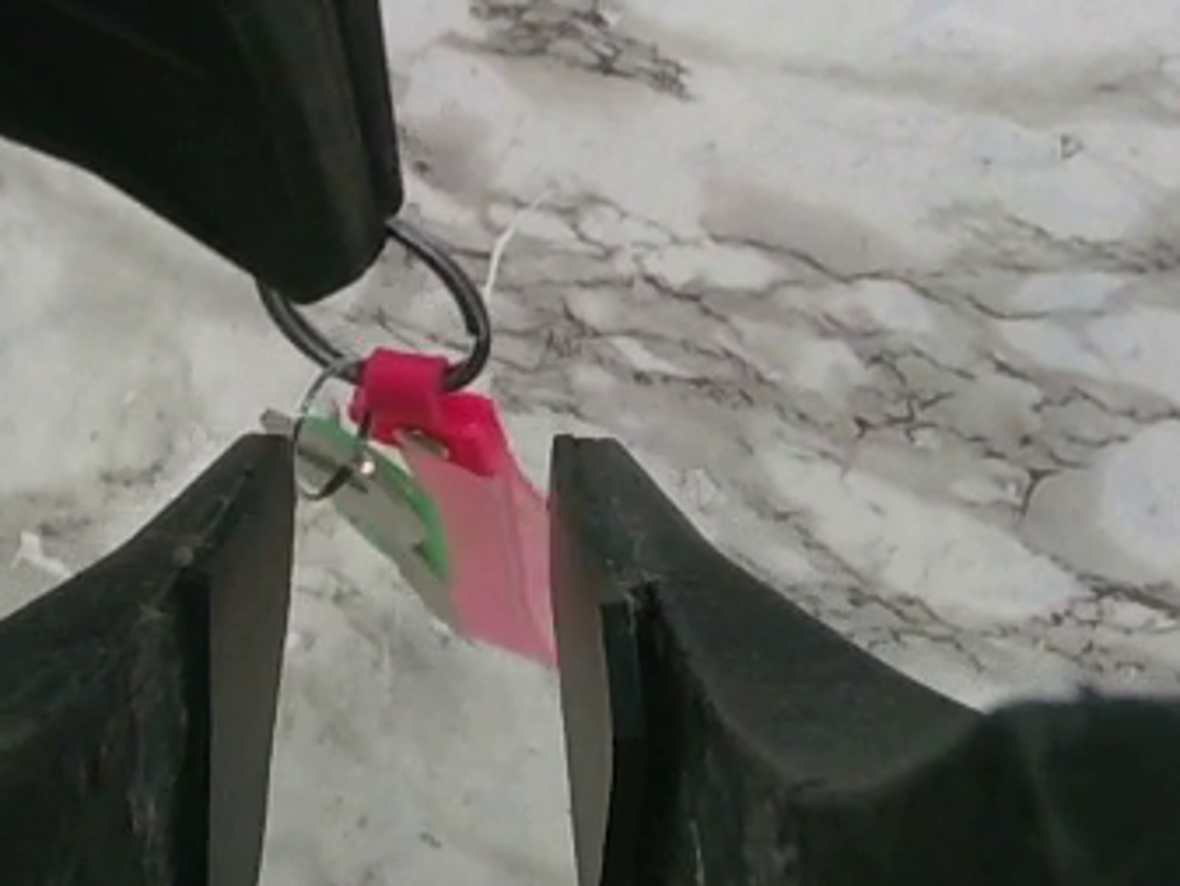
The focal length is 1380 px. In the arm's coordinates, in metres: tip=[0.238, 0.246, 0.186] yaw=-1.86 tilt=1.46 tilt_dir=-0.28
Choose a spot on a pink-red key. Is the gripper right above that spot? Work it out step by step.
Pink-red key: pixel (495, 565)
Spot straight below the gripper: (480, 817)
Offset right in the picture ~ 0.006 m
Offset up in the picture ~ 0.013 m
Picture right, in the arm's axes = (cos(yaw), sin(yaw)) = (cos(-1.86), sin(-1.86)) = (-0.285, -0.958)
Picture up, in the arm's axes = (-sin(yaw), cos(yaw)) = (0.958, -0.285)
Move = offset right * picture right + offset up * picture up = 0.006 * (-0.285, -0.958) + 0.013 * (0.958, -0.285) = (0.011, -0.009) m
Target = tip + move = (0.238, 0.246) + (0.011, -0.009) = (0.249, 0.237) m
Distance to move = sqrt(0.011**2 + (-0.009)**2) = 0.014 m
Lined up (within 0.02 m)? 0.014 < 0.02, so yes
